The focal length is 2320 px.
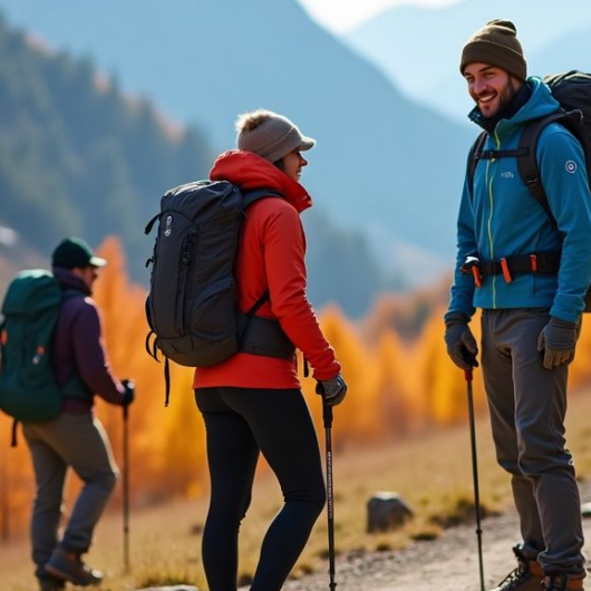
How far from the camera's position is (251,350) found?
36.9ft

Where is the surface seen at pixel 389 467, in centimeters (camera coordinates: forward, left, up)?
(4711, -191, -350)

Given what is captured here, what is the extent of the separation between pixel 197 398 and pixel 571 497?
77.9 inches

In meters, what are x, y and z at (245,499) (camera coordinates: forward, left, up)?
(11.99, 0.26, -1.05)

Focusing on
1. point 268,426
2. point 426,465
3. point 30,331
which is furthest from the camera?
point 426,465

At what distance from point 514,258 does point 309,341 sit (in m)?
1.55

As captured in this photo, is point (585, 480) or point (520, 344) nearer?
point (520, 344)

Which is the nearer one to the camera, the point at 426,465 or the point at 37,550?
the point at 37,550

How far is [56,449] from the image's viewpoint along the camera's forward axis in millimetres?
18180

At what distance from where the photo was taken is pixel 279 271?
1108cm

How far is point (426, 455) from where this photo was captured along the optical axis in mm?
50943

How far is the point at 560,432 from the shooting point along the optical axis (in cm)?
1210

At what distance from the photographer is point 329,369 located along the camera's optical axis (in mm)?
11410

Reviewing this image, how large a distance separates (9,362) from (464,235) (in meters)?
5.83

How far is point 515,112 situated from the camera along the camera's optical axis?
12.2m

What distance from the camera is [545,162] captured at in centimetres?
1178

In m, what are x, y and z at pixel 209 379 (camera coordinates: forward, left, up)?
(11.43, 0.43, -0.41)

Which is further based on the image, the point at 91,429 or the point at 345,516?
the point at 345,516

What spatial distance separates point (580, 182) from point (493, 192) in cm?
82

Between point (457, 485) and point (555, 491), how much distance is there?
12.0m

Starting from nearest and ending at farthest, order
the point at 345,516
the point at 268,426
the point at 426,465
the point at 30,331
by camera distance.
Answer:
the point at 268,426, the point at 30,331, the point at 345,516, the point at 426,465

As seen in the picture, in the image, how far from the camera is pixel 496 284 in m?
12.4

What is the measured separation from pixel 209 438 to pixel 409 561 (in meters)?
6.89
